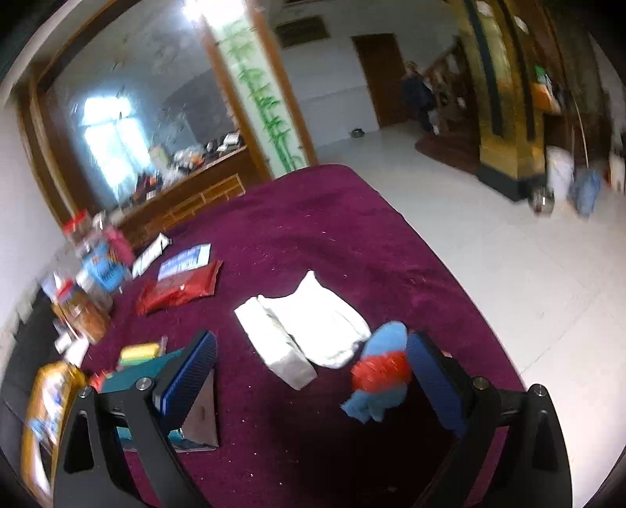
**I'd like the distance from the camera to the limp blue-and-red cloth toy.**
roughly 13.7 centimetres

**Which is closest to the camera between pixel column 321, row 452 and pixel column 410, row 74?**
pixel column 321, row 452

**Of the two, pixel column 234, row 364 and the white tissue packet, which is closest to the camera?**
the white tissue packet

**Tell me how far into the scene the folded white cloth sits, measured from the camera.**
roughly 19.8 centimetres

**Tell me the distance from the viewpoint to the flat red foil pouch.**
roughly 32.5 centimetres

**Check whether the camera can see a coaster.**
nope

